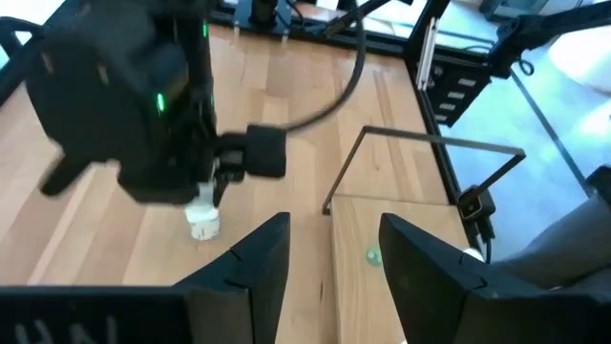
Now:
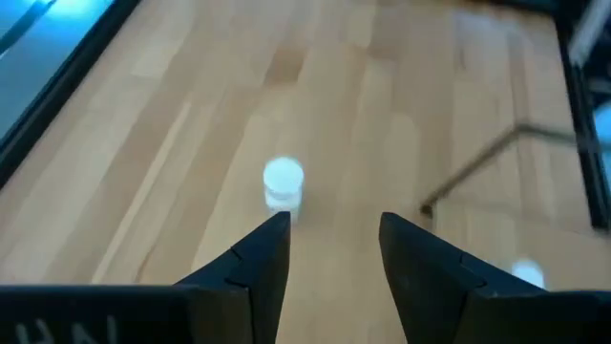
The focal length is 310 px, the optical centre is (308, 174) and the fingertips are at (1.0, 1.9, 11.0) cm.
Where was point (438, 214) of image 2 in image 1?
[334, 211]
